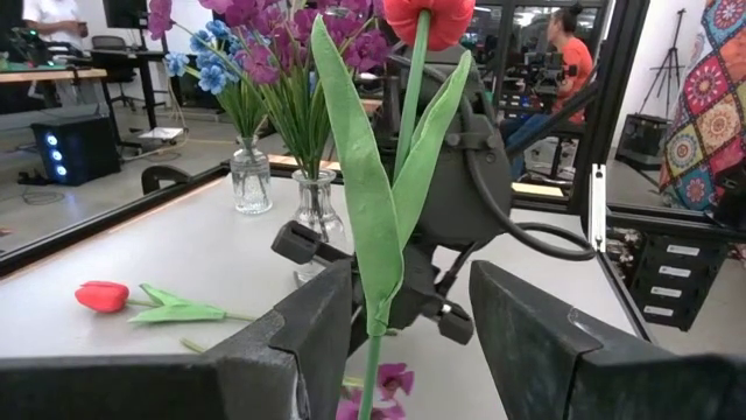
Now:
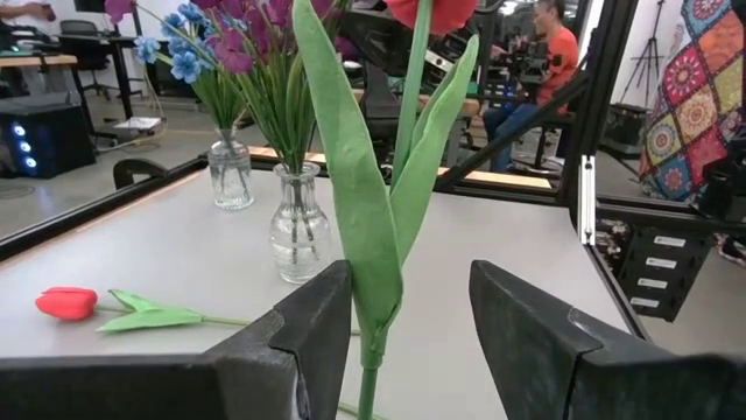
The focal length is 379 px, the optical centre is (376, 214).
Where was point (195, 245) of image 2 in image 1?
[217, 246]
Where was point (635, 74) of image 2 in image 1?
[655, 84]
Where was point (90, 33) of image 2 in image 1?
[119, 47]
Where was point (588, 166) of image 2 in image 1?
[598, 174]
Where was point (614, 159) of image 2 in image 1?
[634, 169]
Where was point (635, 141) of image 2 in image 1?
[655, 152]
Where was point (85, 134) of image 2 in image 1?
[112, 144]
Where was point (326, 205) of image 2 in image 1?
[341, 209]
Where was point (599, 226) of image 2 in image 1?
[611, 234]
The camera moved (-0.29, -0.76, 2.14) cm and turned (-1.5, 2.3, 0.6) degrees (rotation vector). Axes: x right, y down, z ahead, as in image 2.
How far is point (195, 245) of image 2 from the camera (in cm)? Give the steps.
In image 1: (217, 246)
Lens distortion: small
With the camera's turn undone = (217, 246) rotated by (1.5, -2.3, -0.6) degrees = (199, 238)
Disparity in y = 238 - 245 = -7 px, too small to triangulate
Estimated depth ≈ 52.1 cm
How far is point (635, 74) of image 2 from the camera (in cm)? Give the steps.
In image 1: (655, 84)
Lens distortion: small
With the camera's turn undone = (655, 84) rotated by (1.5, -2.3, -0.6) degrees = (633, 74)
Disparity in x = 633 - 635 = -2 px, too small to triangulate
Estimated depth ≈ 467.2 cm
